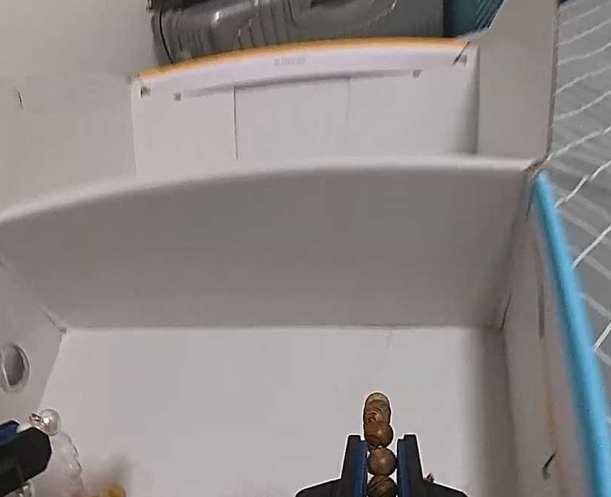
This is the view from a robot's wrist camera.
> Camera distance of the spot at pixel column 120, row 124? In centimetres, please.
43.9 centimetres
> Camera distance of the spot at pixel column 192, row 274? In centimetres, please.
26.6 centimetres
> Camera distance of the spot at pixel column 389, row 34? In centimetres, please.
69.1 centimetres
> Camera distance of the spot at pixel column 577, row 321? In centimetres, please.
12.7 centimetres
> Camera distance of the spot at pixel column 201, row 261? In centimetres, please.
25.6 centimetres
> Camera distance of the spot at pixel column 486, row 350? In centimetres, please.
25.0 centimetres
